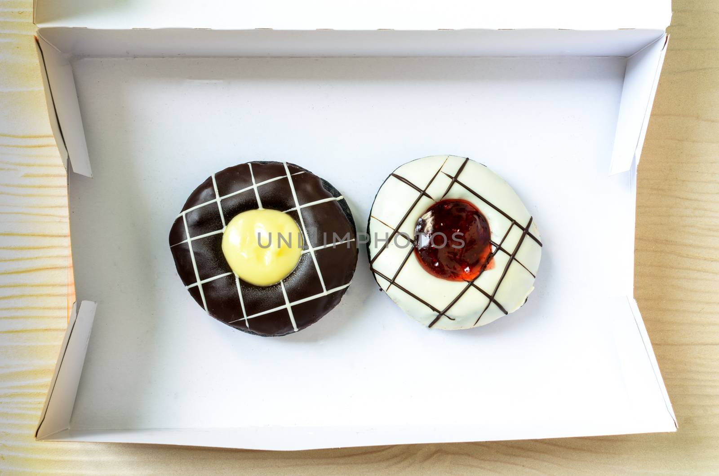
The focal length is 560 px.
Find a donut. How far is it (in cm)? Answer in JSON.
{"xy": [264, 262], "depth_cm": 24.2}
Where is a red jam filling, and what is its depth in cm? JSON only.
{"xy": [453, 240], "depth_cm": 24.9}
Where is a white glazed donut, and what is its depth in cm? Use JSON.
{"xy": [432, 288], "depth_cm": 24.8}
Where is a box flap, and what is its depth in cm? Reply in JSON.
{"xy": [637, 104], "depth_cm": 25.5}
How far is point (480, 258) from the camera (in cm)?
25.1
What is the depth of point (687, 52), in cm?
27.5
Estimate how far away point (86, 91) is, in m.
0.258
